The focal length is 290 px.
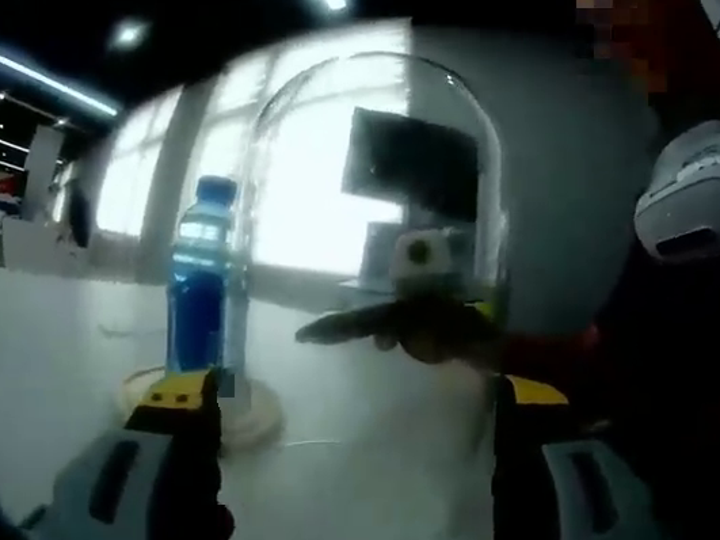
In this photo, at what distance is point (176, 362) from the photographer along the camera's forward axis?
0.201 m

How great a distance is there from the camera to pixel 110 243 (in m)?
1.541

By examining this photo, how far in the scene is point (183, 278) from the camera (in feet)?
0.669

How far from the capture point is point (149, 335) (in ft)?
1.298

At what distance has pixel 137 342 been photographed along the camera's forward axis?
348 mm

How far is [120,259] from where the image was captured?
165.0cm

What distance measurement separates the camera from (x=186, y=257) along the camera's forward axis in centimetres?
20.4
